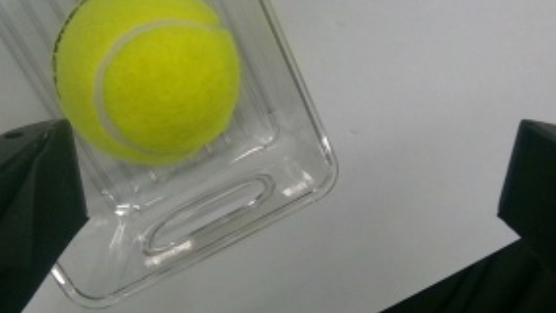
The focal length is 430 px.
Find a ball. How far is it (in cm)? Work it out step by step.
Pixel: (147, 71)
Endpoints: (55, 72), (239, 72)
Size in pixels = 239 - 55 = 184 px
True size ~ 5.9 cm
Depth = focal length * true size / size in pixels = 430 * 5.9 / 184 = 13.8 cm
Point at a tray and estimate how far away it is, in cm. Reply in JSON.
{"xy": [290, 155], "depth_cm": 21.9}
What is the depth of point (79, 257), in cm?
20.7
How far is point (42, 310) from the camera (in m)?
0.21
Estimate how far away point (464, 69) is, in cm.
22.8
